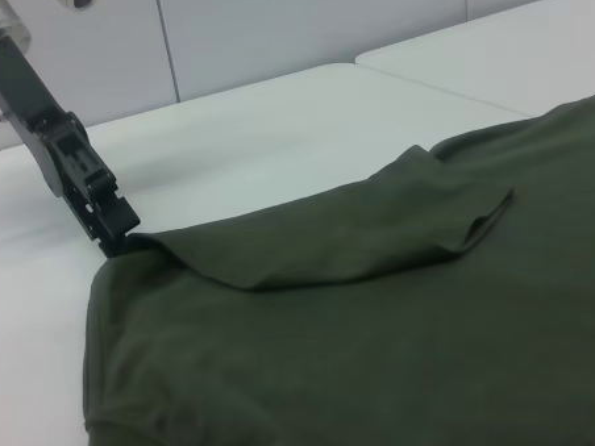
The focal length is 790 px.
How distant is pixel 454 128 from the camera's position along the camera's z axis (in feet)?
2.264

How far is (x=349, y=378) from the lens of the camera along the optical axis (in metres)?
0.378

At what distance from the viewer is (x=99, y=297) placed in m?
0.481

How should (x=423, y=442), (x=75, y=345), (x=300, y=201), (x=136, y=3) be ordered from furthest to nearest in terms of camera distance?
(x=136, y=3)
(x=300, y=201)
(x=75, y=345)
(x=423, y=442)

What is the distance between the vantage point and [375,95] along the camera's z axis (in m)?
0.803

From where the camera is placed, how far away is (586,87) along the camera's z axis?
73.1cm

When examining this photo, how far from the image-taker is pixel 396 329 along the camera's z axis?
0.410m

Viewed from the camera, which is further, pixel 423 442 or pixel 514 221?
pixel 514 221

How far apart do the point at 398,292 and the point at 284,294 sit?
65 mm

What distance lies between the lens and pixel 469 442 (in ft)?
1.079

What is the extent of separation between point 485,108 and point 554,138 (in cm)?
11.9

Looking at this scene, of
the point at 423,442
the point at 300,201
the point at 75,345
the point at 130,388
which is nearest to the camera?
the point at 423,442

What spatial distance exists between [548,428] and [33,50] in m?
0.646

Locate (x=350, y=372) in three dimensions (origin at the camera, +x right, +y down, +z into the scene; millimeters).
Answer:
(25, 71, 382)

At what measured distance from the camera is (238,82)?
0.913 metres

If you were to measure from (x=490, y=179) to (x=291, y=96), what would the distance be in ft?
1.091

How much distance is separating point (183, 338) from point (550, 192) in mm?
263

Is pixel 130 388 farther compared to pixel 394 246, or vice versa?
pixel 394 246

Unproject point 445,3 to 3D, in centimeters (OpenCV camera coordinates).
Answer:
(18.6, -27.8, 101.6)

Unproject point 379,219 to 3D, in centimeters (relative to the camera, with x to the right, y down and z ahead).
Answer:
(5.4, -0.3, 52.9)

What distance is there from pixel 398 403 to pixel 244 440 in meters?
0.070

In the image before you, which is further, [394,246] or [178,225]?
[178,225]

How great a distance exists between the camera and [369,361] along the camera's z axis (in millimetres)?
389
